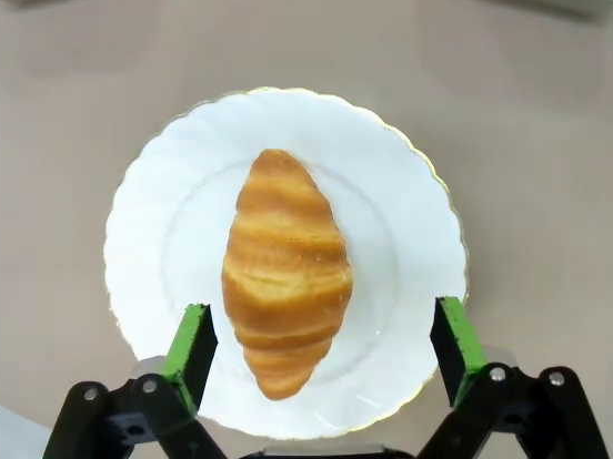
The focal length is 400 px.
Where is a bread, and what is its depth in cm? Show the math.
Location: (287, 275)
Endpoints: (223, 286), (345, 257)
Span in pixels = √((345 − 223)² + (286 − 257)²) = 125 px
True span ≈ 6.5 cm
Depth = focal length × true span / span in pixels = 400 × 6.5 / 125 = 20.8 cm
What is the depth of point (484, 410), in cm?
7.7
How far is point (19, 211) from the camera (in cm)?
25.8
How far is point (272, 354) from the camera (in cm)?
20.6
